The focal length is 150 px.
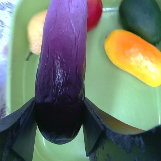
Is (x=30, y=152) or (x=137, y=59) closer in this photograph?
(x=30, y=152)

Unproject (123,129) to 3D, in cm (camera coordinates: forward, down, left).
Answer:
(7.2, 2.3, -2.0)

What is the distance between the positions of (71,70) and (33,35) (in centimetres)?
18.6

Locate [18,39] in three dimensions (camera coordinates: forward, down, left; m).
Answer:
(0.260, -0.075, 0.115)

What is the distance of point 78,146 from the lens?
285 mm

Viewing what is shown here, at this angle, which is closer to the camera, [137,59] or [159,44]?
[137,59]

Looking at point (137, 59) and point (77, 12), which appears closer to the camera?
point (77, 12)

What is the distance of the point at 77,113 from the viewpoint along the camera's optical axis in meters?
0.118

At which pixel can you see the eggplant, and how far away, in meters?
(61,63), 0.109 meters

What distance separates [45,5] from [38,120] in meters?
0.247

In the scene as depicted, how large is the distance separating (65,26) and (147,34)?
194 mm

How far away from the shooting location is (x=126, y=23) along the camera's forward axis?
0.884 feet

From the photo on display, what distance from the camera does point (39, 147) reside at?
286 mm

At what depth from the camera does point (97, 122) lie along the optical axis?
84 mm

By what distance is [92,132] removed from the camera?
3.66 inches

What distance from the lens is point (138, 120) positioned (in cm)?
27.9

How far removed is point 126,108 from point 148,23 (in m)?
0.147

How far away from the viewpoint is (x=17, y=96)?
0.823 feet
